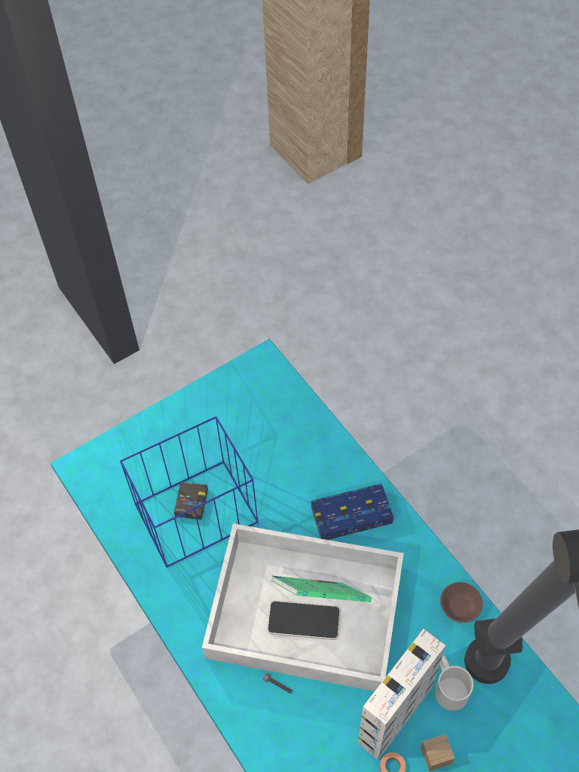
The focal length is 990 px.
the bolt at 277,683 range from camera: 2.16 m
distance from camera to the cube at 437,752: 2.03 m
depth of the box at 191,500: 2.39 m
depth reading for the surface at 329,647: 2.21 m
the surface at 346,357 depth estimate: 3.47 m
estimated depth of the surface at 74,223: 2.88 m
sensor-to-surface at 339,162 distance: 3.95 m
